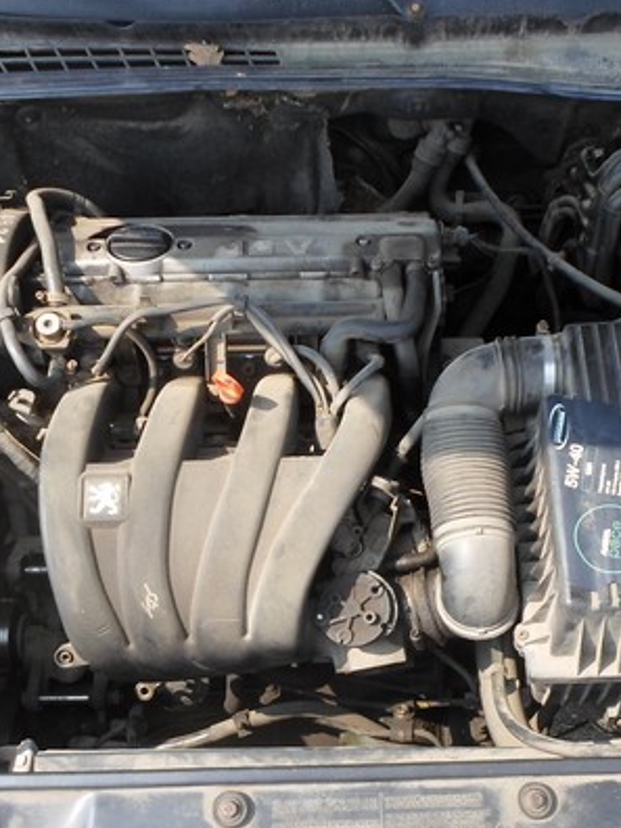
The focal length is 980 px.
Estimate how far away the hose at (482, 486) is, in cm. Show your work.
Opposite edges: (509, 338), (455, 635)
True span ≈ 27.9 cm
Span in pixels = √((509 - 455)² + (635 - 338)²) = 302 px
Distance from the camera = focal length · true span / span in pixels = 980 · 27.9 / 302 = 90.5 cm
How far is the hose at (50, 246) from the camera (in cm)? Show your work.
Opposite edges: (36, 189), (57, 305)
True span ≈ 11.6 cm
Span in pixels = √((57 - 36)² + (305 - 189)²) = 118 px
Distance from the camera = focal length · true span / span in pixels = 980 · 11.6 / 118 = 96.3 cm
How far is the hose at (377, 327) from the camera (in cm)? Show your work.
Opposite edges: (325, 358), (429, 275)
True span ≈ 13.1 cm
Span in pixels = √((429 - 325)² + (358 - 275)²) = 133 px
Distance from the camera = focal length · true span / span in pixels = 980 · 13.1 / 133 = 96.5 cm
